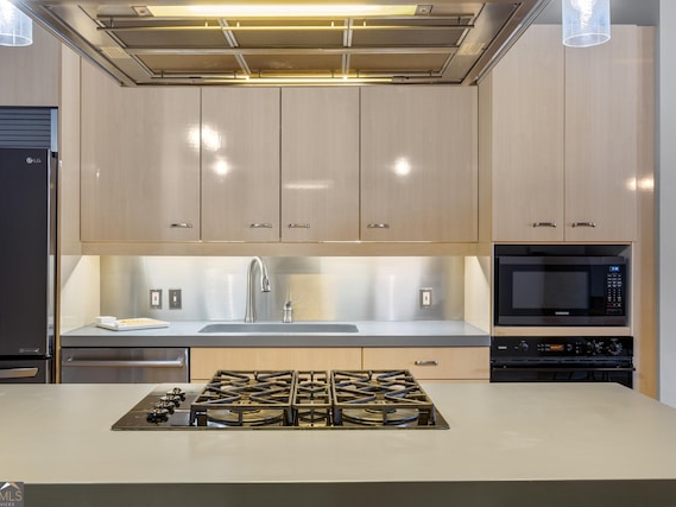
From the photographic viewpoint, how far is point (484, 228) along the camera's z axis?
122 inches

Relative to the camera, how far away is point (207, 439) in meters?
1.24

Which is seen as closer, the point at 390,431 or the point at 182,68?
the point at 390,431

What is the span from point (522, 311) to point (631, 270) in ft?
1.85

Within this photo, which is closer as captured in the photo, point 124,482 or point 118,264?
point 124,482

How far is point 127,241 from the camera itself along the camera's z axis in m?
3.16

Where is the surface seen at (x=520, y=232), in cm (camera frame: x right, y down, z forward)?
(88, -10, 299)

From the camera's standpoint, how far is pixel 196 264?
355 centimetres

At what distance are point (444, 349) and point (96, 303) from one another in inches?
76.7

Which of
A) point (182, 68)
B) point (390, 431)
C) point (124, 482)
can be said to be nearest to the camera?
point (124, 482)

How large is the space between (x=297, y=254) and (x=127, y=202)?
91 centimetres

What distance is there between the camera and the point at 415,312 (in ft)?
11.8

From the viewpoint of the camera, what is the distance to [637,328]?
3.00 m

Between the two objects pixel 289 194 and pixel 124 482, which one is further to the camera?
pixel 289 194

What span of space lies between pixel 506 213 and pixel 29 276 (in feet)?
7.38

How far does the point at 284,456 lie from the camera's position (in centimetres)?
113

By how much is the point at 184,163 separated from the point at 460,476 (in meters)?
2.47

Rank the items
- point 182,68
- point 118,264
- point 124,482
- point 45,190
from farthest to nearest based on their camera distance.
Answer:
point 118,264
point 45,190
point 182,68
point 124,482

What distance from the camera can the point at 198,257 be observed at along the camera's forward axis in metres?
3.53

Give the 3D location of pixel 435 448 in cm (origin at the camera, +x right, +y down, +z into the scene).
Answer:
(19, 37, 119)

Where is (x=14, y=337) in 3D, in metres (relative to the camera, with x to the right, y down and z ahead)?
(-1.47, 0.38, 2.80)

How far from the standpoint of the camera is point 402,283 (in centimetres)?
359

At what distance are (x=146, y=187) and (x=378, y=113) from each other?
4.08ft
